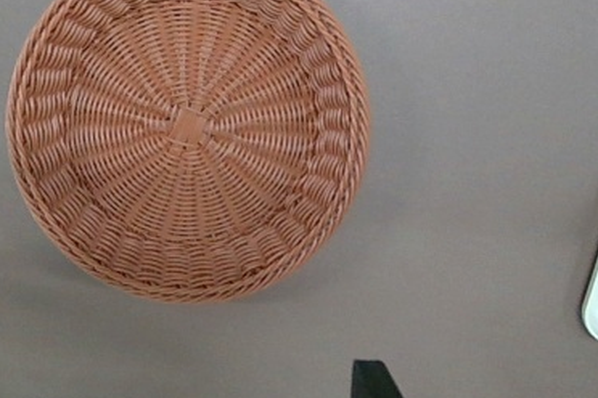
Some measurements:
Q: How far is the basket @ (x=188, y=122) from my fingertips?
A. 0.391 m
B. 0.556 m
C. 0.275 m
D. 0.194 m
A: A.
